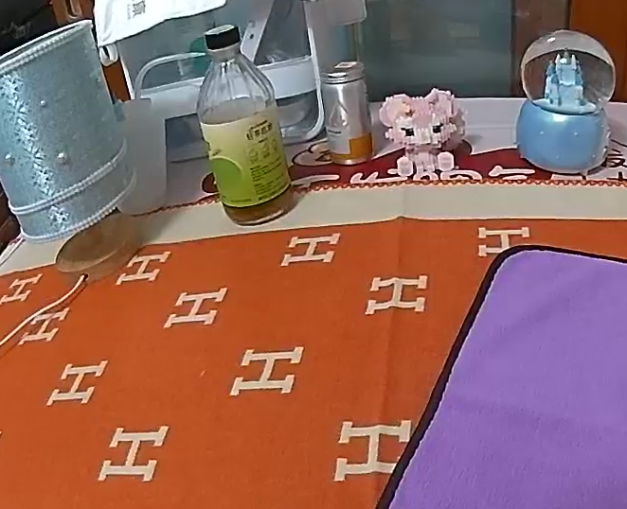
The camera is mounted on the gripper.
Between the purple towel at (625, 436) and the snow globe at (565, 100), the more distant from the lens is the snow globe.
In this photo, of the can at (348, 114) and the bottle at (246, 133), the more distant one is the can.
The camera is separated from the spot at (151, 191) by 26.3 in.
